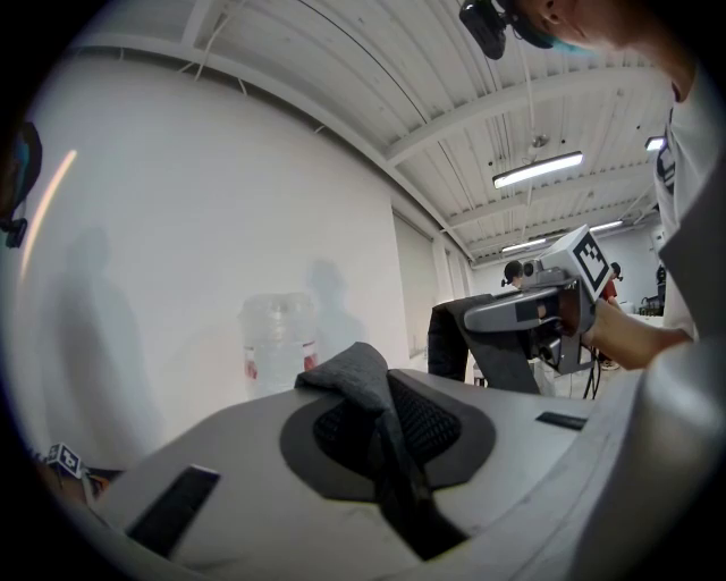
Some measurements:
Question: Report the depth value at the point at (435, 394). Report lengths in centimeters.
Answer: 6.8 cm

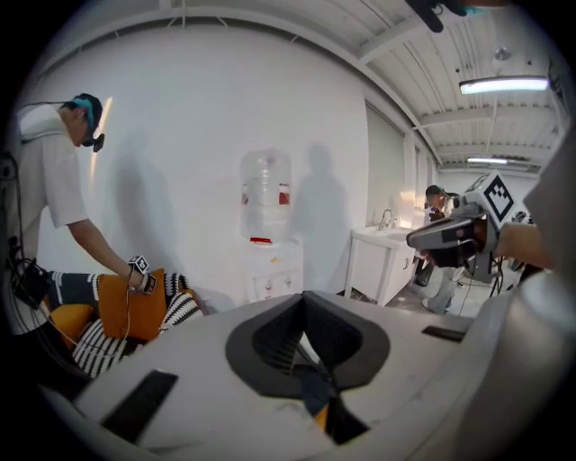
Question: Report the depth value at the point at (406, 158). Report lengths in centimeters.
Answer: 215.5 cm

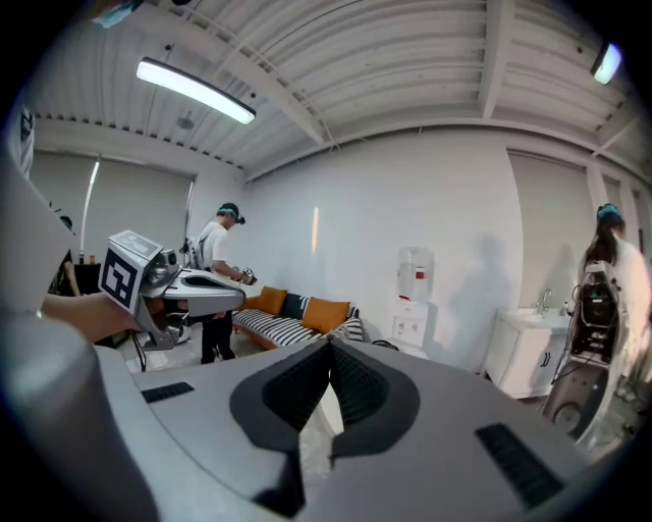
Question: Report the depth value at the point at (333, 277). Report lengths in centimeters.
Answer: 184.7 cm

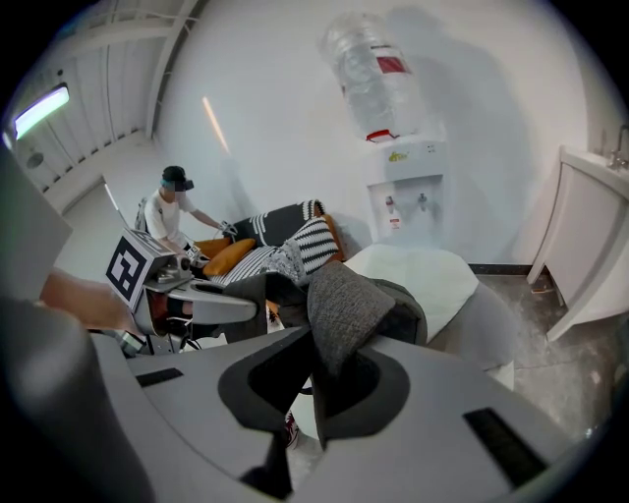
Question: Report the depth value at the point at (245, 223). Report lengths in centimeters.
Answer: 145.2 cm

